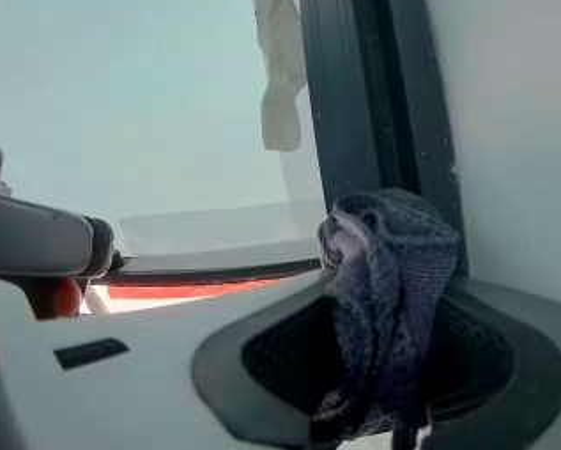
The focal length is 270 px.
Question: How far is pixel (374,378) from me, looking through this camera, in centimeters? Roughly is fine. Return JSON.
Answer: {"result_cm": 9}

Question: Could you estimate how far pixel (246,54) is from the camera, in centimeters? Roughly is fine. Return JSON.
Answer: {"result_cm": 29}

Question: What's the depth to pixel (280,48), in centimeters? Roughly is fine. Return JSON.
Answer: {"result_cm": 23}

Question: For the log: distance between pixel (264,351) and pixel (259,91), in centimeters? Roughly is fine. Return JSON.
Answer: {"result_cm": 29}

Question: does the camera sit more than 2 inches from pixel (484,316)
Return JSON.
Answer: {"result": true}

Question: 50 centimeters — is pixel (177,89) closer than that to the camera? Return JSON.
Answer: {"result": true}

